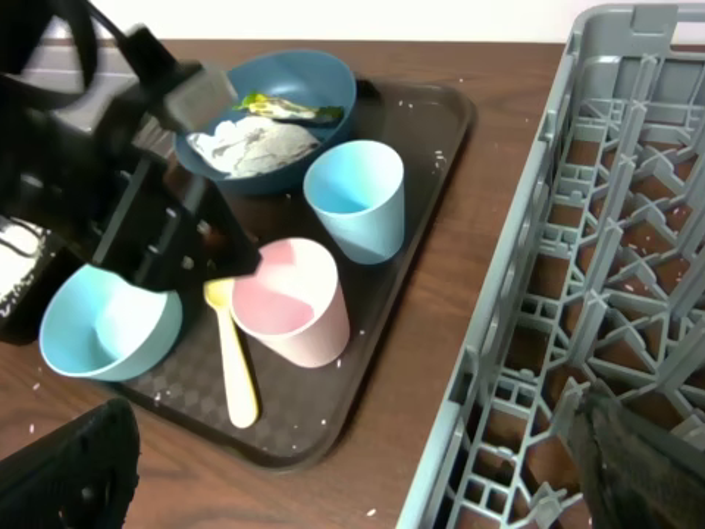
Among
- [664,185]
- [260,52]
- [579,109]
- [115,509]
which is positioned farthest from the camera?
[260,52]

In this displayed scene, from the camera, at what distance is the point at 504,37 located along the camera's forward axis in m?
0.539

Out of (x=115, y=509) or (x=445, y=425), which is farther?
(x=445, y=425)

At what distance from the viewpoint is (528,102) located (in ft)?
1.589

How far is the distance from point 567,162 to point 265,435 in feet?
1.120

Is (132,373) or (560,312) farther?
(132,373)

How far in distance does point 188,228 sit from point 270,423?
176 mm

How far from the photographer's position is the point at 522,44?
535mm

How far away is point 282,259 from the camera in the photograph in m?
0.344

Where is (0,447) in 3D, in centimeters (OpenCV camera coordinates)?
(-30.1, 15.7, 40.0)

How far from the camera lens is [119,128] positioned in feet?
0.828

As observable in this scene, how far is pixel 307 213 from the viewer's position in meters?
0.462

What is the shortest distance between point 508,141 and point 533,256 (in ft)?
0.489

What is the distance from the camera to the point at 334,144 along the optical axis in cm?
45.6

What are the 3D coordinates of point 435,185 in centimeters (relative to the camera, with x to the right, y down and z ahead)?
(7.7, -7.3, 44.2)

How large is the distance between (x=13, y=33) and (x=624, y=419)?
9.89 inches

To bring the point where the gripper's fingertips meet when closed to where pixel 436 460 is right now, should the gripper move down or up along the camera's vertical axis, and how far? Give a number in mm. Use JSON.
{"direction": "down", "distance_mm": 59}

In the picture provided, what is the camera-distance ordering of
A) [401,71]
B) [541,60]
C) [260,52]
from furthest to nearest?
[260,52], [401,71], [541,60]

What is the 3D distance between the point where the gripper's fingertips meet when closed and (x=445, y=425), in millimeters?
153

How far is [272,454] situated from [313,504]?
0.151 ft

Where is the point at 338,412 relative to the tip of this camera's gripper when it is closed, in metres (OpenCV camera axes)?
(-0.008, 0.072, 0.249)

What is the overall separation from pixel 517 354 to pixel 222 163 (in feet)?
1.119

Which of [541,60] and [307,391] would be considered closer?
[307,391]

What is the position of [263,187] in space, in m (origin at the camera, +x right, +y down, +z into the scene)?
(-0.085, -0.074, 0.455)

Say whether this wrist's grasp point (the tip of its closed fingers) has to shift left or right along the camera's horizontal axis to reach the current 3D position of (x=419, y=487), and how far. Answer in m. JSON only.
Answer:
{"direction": "right", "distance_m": 0.033}

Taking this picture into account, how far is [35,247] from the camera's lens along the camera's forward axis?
20.74 inches

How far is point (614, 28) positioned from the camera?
388mm
